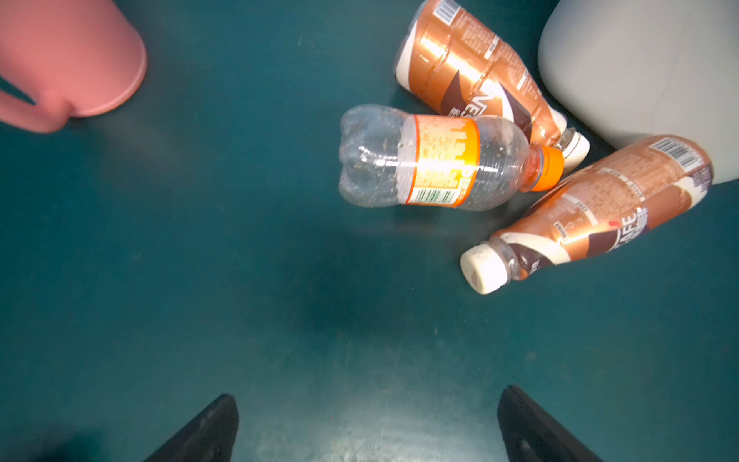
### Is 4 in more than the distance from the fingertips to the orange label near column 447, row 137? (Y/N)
N.

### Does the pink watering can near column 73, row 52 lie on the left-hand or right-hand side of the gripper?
Left.

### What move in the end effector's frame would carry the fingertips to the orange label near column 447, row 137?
Right: 2.1 in, up: 2.9 in, forward: 4.4 in.

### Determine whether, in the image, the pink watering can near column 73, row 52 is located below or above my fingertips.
Above.

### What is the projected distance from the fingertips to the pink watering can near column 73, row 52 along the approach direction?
5.8 in.

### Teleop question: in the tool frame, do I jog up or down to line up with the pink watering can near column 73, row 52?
Up.

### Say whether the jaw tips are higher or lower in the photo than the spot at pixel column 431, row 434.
Higher.

